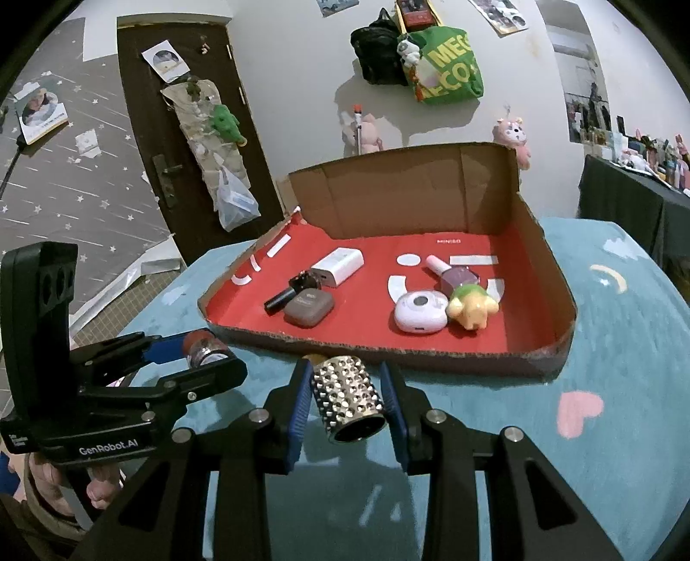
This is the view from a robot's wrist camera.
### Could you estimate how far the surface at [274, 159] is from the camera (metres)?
1.44 metres

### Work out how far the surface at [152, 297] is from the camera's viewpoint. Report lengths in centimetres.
84 centimetres

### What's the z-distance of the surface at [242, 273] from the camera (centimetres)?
33 centimetres

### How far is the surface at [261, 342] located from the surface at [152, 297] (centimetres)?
90 centimetres

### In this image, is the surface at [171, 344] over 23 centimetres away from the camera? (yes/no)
no

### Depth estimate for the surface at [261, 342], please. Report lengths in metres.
0.25 metres

